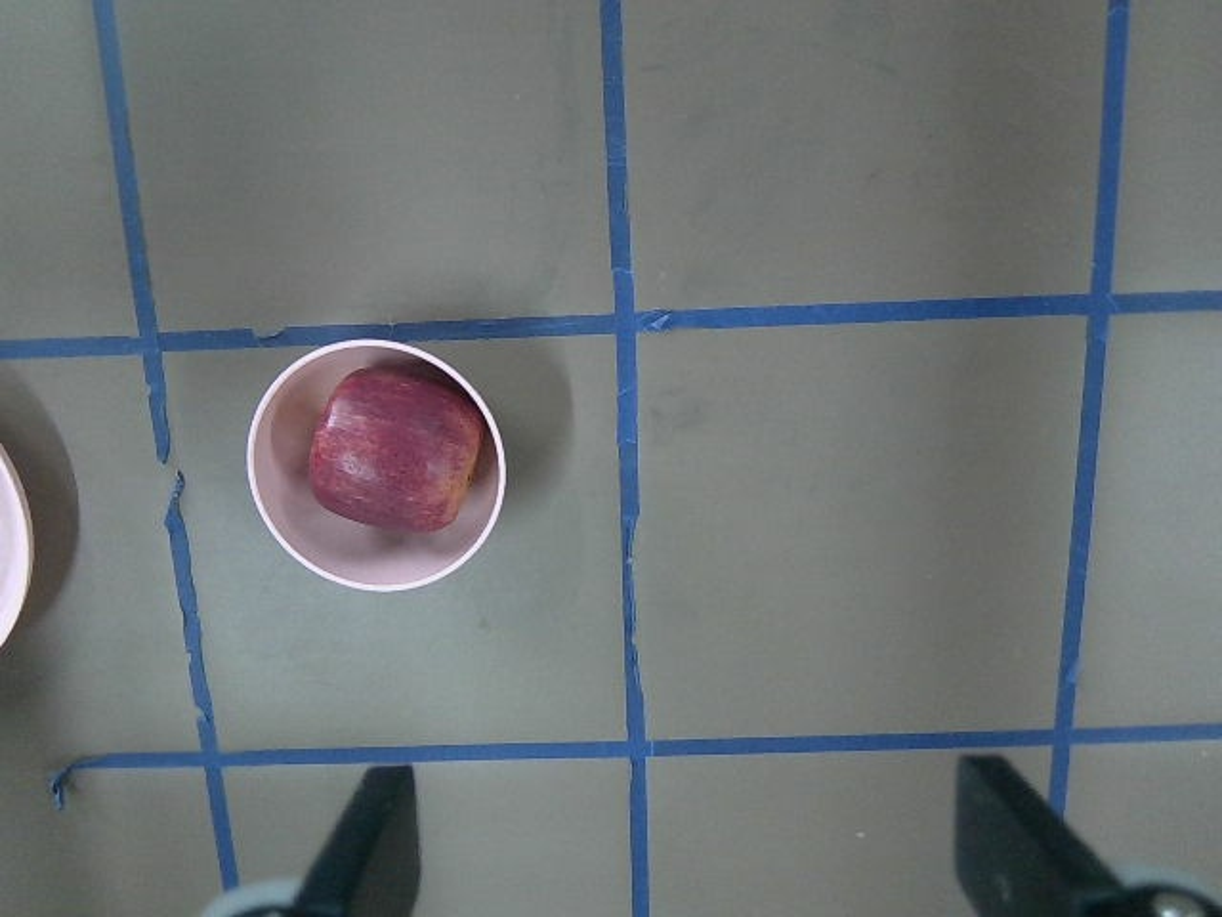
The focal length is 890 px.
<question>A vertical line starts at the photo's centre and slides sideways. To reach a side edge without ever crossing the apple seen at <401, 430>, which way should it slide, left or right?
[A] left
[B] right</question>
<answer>[B]</answer>
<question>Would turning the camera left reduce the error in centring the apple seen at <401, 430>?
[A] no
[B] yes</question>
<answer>[B]</answer>
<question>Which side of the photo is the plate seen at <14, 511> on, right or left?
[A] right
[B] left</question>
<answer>[B]</answer>
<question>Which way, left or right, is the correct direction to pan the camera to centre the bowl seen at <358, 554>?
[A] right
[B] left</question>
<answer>[B]</answer>
